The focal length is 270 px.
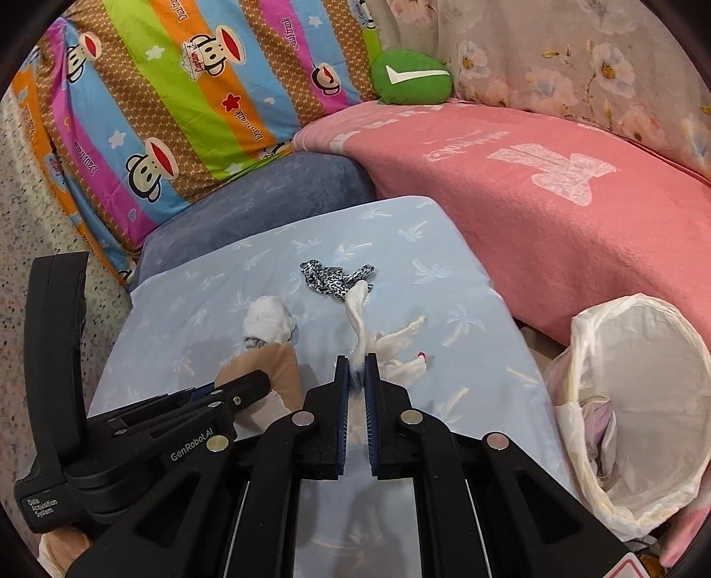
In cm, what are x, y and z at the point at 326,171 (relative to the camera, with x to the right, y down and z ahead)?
(-8.7, -35.9, 71.1)

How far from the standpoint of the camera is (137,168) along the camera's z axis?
612 millimetres

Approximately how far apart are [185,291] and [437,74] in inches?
47.86

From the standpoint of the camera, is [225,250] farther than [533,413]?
Yes

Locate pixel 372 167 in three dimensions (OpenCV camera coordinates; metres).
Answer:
(0.038, -0.332, 0.641)

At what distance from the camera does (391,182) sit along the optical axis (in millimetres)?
609

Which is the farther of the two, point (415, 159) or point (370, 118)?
point (370, 118)

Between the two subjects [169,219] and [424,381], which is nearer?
[424,381]

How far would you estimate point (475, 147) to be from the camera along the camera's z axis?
1.494 ft

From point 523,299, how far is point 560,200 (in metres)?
0.180

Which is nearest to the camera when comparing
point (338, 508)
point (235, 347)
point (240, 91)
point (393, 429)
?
point (393, 429)

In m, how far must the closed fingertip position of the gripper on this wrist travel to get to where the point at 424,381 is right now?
0.118

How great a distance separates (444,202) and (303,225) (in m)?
0.264

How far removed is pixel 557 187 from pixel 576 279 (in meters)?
0.141

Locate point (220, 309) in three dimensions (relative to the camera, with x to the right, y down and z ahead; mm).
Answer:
(-200, 15, 367)

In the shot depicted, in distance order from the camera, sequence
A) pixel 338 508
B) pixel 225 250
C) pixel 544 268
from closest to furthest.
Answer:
1. pixel 338 508
2. pixel 544 268
3. pixel 225 250

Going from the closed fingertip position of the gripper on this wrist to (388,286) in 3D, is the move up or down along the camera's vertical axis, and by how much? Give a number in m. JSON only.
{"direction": "up", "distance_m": 0.051}

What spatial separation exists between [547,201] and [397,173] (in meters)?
0.350

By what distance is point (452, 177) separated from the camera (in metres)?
0.429

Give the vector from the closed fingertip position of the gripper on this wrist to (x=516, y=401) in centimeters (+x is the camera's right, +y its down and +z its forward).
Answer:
(13.0, 4.8, 6.0)

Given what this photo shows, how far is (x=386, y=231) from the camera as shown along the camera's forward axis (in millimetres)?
395

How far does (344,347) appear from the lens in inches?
10.78

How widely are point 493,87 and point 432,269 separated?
3.262ft

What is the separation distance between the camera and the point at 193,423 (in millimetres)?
83

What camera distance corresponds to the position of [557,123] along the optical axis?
1.766ft

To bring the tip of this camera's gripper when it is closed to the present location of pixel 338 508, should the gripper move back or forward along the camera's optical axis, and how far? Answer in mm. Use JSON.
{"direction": "forward", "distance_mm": 36}

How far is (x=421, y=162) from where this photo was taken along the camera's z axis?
0.483 metres
